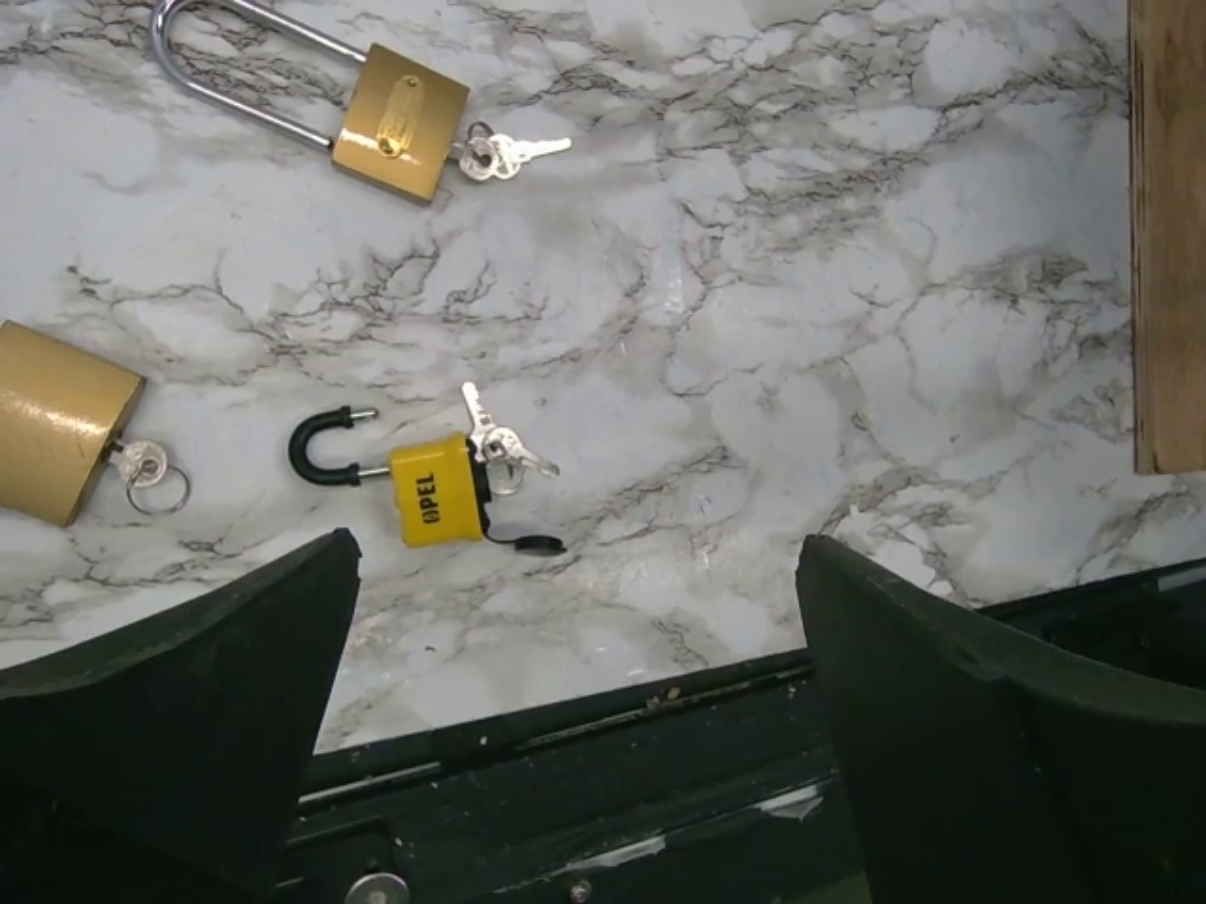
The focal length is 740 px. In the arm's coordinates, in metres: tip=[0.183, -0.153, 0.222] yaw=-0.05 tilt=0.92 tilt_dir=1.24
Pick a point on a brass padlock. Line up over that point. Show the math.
Brass padlock: pixel (68, 400)
Spot straight below the gripper: (453, 502)
Error right in the picture ≈ -0.145 m
Error up in the picture ≈ 0.043 m
Picture right, in the arm's axes = (cos(yaw), sin(yaw)) = (cos(-0.05), sin(-0.05)) = (0.999, -0.050)
Picture up, in the arm's axes = (-sin(yaw), cos(yaw)) = (0.050, 0.999)
Move = error right × picture right + error up × picture up = -0.145 × (0.999, -0.050) + 0.043 × (0.050, 0.999) = (-0.143, 0.050) m
New position = tip + move = (0.183, -0.153) + (-0.143, 0.050) = (0.040, -0.103) m
Length of the move = √((-0.143)² + 0.050²) = 0.151 m
Lined up before the move (within 0.02 m)? 0.151 ≥ 0.02, so no
